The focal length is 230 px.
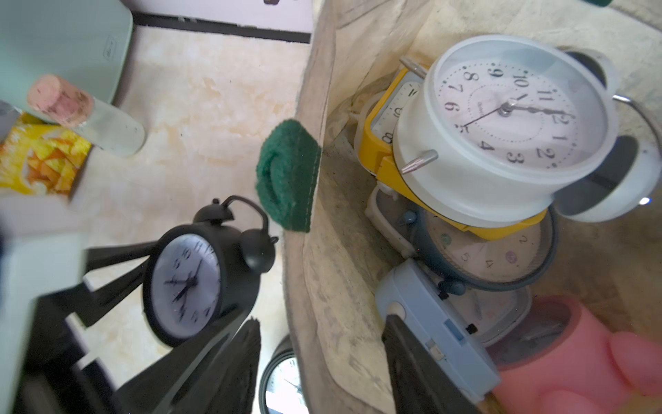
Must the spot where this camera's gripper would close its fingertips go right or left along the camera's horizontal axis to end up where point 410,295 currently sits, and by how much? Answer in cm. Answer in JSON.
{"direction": "right", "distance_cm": 6.6}

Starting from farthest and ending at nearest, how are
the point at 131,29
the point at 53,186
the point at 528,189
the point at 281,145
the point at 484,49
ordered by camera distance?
the point at 131,29
the point at 53,186
the point at 484,49
the point at 528,189
the point at 281,145

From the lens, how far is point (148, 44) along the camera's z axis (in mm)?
434

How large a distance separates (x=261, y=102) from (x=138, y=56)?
0.27 meters

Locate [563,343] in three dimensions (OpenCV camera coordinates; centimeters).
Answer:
(18.0, 10.1, 17.3)

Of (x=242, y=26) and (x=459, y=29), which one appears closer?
(x=459, y=29)

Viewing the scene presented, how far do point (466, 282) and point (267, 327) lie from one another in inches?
9.13

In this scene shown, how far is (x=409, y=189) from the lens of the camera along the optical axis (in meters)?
0.17

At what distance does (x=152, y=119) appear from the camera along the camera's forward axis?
39.0 cm

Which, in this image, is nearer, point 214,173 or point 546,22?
point 546,22

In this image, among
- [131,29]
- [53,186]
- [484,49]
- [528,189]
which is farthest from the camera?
[131,29]

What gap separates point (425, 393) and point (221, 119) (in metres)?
0.41

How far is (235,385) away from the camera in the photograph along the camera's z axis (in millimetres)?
72

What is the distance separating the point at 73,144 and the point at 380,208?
481mm

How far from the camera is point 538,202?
134 mm

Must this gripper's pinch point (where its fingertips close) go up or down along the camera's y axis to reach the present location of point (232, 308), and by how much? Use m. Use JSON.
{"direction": "down", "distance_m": 0.026}

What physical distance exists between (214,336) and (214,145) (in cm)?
28.5

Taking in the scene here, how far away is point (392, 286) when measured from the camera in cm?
18.7

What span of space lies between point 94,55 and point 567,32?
56.0cm

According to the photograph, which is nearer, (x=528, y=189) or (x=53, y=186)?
(x=528, y=189)

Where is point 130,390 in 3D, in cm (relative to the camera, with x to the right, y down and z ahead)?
(-9.6, 8.9, 11.5)

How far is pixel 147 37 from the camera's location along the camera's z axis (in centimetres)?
43.8

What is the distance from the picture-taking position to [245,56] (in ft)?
1.32

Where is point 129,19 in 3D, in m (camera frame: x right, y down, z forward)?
(-0.352, -0.304, 0.420)

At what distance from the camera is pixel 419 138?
14.0 centimetres

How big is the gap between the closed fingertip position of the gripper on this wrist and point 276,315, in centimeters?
22.7

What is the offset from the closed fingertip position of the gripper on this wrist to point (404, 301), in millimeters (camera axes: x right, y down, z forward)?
(62, 22, 81)
